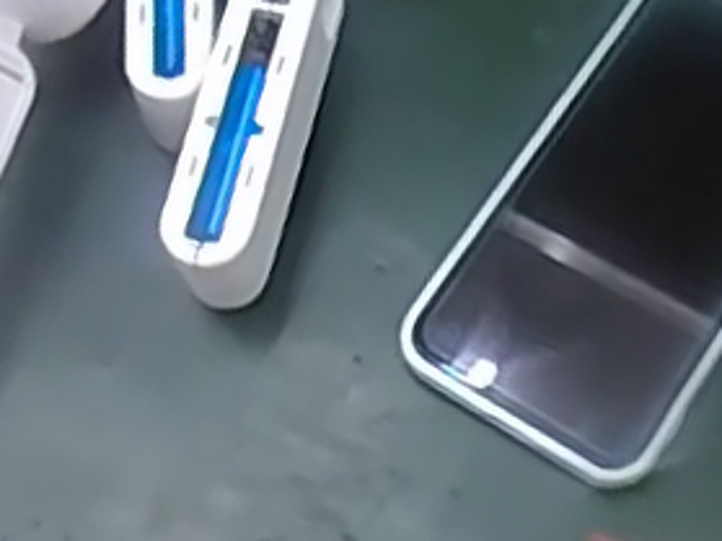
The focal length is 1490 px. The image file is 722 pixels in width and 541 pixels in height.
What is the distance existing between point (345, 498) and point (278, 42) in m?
0.118

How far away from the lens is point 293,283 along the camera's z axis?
0.409m

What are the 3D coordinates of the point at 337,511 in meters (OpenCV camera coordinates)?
(-0.006, 0.060, 0.378)

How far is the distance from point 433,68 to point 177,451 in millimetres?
130

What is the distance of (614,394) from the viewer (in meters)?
0.377

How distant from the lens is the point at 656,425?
1.229 feet

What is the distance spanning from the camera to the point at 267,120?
1.242 ft

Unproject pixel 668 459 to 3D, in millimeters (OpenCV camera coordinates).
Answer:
(77, 47, 373)

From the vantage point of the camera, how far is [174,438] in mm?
387

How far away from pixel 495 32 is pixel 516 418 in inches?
4.61

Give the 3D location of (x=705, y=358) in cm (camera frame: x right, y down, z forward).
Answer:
(8.7, 2.2, 37.5)

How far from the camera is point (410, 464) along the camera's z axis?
382 millimetres

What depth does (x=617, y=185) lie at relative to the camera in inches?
15.55

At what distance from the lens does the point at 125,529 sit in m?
0.380

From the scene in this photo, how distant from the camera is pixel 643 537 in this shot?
37.1 cm

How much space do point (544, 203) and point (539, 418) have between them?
2.25 inches

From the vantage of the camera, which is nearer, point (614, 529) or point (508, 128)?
point (614, 529)

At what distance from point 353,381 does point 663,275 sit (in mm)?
86

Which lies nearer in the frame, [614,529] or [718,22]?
[614,529]

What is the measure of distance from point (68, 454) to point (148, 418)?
0.022m

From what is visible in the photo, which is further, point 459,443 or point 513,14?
point 513,14
